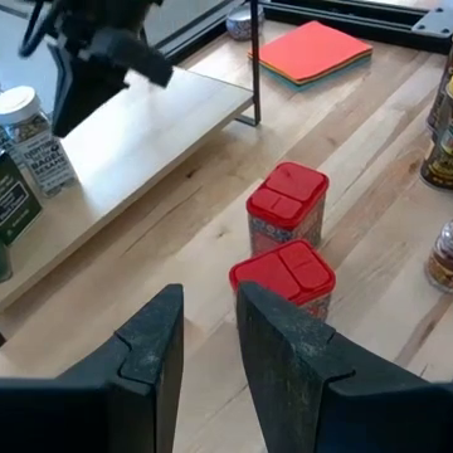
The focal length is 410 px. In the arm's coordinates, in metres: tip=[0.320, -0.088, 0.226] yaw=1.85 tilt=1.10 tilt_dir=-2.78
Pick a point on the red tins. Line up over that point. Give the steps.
Red tins: at (285, 239)
Spot straight below the gripper: below the image
Error right in the image ≈ 0.058 m
Error up in the image ≈ 0.157 m
Image right, in the arm's axes = (cos(yaw), sin(yaw)) = (cos(1.85), sin(1.85)) = (-0.276, 0.961)
Image up, in the arm's axes = (-sin(yaw), cos(yaw)) = (-0.961, -0.276)
Move = error right × image right + error up × image up = 0.058 × (-0.276, 0.961) + 0.157 × (-0.961, -0.276) = (-0.167, 0.012) m
New position = tip + move = (0.320, -0.088) + (-0.167, 0.012) = (0.153, -0.076) m
Length of the move = √((-0.167)² + 0.012²) = 0.167 m
Lined up already (within 0.02 m)? 0.167 ≥ 0.02, so no
